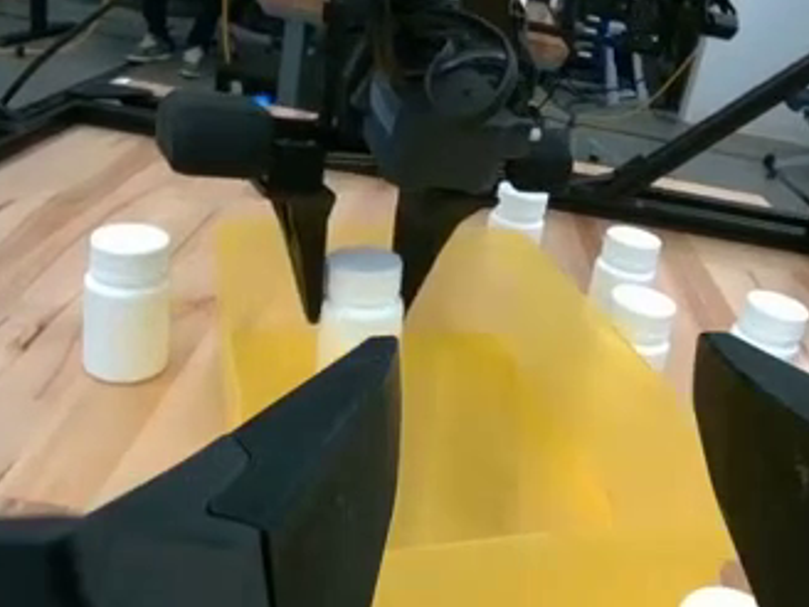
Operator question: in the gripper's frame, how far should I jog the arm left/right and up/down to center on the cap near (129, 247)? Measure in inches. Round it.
7 inches left, 3 inches down
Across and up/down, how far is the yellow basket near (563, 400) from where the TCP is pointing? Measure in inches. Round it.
1 inch right and 7 inches down
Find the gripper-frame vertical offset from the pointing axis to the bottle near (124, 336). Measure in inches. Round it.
5 inches down
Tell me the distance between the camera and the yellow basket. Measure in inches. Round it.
17 inches
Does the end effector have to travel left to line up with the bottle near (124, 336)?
yes
